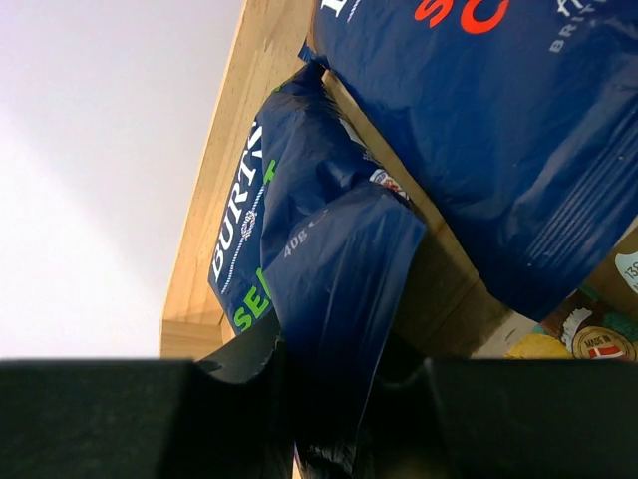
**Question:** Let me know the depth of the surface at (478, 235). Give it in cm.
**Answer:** ~9.0 cm

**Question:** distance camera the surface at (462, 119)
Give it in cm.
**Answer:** ~9.4 cm

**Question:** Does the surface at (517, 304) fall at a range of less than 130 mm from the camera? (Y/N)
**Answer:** Y

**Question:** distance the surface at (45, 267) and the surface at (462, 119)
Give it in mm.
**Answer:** ~428 mm

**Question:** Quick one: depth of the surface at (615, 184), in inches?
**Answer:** ~2.7 in

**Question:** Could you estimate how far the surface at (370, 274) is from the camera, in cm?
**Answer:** ~7.7 cm

